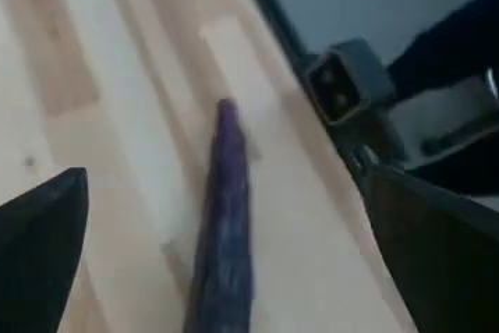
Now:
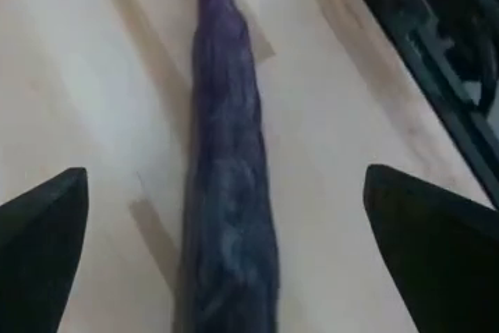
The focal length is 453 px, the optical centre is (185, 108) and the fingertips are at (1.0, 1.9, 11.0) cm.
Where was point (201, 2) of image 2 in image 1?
[218, 121]
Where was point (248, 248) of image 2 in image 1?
[235, 273]
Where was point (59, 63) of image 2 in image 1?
[126, 150]
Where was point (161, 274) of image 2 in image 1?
[178, 294]
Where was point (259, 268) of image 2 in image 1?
[240, 286]
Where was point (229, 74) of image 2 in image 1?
[231, 168]
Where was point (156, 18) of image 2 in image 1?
[188, 129]
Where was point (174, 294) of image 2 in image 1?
[186, 309]
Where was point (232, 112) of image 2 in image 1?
[231, 192]
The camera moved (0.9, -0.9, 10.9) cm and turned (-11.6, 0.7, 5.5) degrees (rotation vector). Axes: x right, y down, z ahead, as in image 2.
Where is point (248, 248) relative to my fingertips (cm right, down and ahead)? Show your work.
Same point in image 1: (235, 273)
Lens distortion: small
With the camera's turn undone = (235, 273) rotated by (11.6, -0.7, -5.5) degrees = (238, 170)
Disparity in y = 170 - 248 = -78 px
Pixels from centre = 170 - 108 = 62 px
Depth = (focal length × move down - pixels from centre × move ahead) / disparity = (453 × (-0.9) - 62 × 10.9) / (-78) = (-407.7 - 675.8) / (-78) = -1083.5 / (-78) = 13.9 cm
Right of the camera = (x - centre x) × depth / focal length = (248 - 185) × 13.9 / 453 = 1.9 cm
Down from the camera = (y - centre y) × depth / focal length = (248 - 108) × 13.9 / 453 = 4.3 cm
From the fingertips = (right, down, depth) - fingertips = (1.9, 4.3, 13.9) - (1.0, 1.9, 11.0) = (0.9, 2.4, 2.9) cm
Would closing now pinch that exact spot? no
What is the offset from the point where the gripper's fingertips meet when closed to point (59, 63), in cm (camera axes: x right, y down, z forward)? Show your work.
Same point in image 1: (126, 150)
Lens distortion: small
With the camera's turn undone = (126, 150) rotated by (11.6, -0.7, -5.5) degrees = (120, 64)
Disparity in x = 120 - 59 = 61 px
Pixels from centre = 120 - 185 = -65 px
Depth = (focal length × move right - pixels from centre × move ahead) / disparity = (453 × 0.9 - (-65) × 10.9) / 61 = (407.7 - (-708.5)) / 61 = 1116.2 / 61 = 18.3 cm
Right of the camera = (x - centre x) × depth / focal length = (59 - 185) × 18.3 / 453 = -5.1 cm
Down from the camera = (y - centre y) × depth / focal length = (63 - 108) × 18.3 / 453 = -1.8 cm
From the fingertips = (right, down, depth) - fingertips = (-5.1, -1.8, 18.3) - (1.0, 1.9, 11.0) = (-6.1, -3.7, 7.3) cm
Would closing now pinch that exact spot? no
